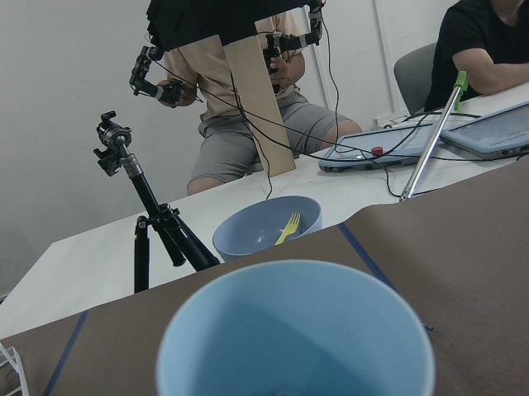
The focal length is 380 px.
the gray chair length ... 24.9 centimetres.
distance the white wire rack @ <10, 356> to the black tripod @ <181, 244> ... 25.4 centimetres.
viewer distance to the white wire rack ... 46.1 centimetres.
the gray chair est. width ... 14.1 centimetres.
